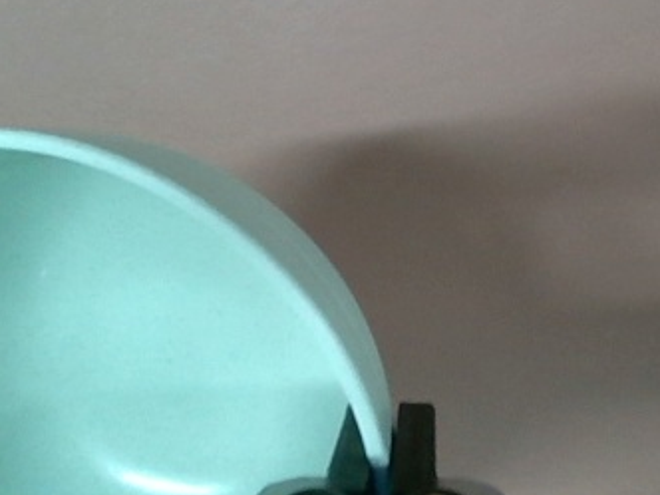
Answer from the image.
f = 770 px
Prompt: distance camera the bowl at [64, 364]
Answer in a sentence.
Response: The bowl at [64, 364] has a depth from the camera of 20.1 cm.

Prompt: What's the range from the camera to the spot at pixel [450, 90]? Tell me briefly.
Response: The spot at pixel [450, 90] sits 24.1 cm from the camera.

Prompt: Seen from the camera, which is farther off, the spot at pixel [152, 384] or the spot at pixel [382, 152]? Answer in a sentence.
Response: Of the spot at pixel [152, 384] and the spot at pixel [382, 152], the camera is farther from the spot at pixel [382, 152].

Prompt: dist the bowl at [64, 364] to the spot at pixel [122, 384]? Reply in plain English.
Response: Straight-line distance, the bowl at [64, 364] to the spot at pixel [122, 384]: 1.4 cm.

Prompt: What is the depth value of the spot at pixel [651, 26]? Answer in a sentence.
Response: In this image, the depth of the spot at pixel [651, 26] is roughly 21.5 cm.

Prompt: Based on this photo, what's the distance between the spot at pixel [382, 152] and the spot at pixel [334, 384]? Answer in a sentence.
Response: The actual distance between the spot at pixel [382, 152] and the spot at pixel [334, 384] is close to 9.6 cm.

